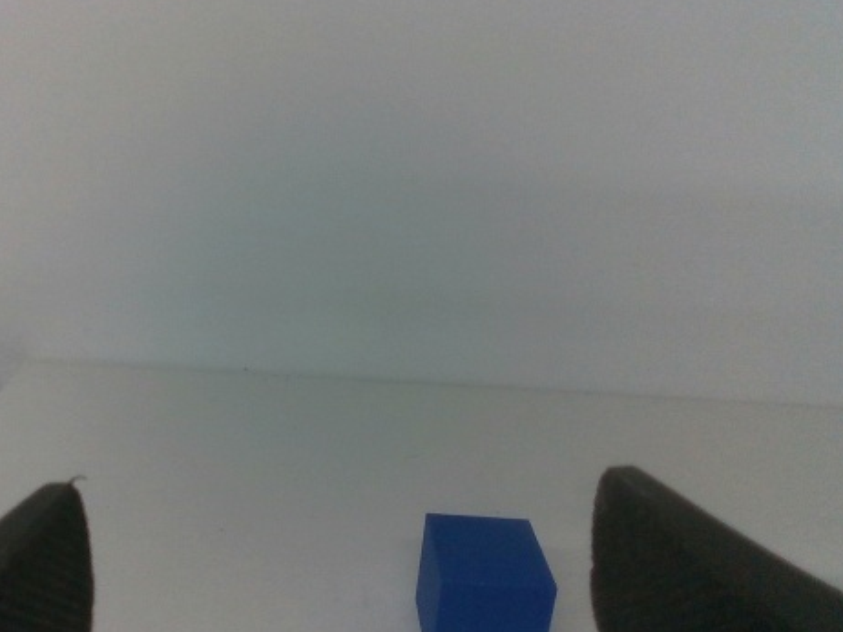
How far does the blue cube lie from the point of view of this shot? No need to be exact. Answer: 35 cm.
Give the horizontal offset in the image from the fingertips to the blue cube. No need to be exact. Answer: Right by 7 cm.
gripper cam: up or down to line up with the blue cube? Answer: Down.
